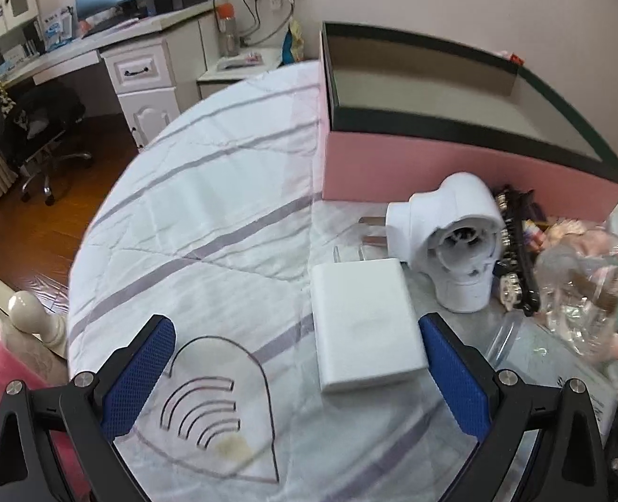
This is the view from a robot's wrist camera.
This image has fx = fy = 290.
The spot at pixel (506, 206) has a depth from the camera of 13.2cm.
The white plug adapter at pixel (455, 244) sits 13.3cm from the camera.
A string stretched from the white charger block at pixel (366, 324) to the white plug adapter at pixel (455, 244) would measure 6.7cm.
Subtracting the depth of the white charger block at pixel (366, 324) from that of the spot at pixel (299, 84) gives 15.8cm.
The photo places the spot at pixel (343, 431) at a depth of 9.5cm.
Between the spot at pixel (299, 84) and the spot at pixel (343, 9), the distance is 110.1cm.
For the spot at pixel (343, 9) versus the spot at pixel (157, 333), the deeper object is the spot at pixel (343, 9).
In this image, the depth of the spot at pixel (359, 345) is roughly 9.9cm.
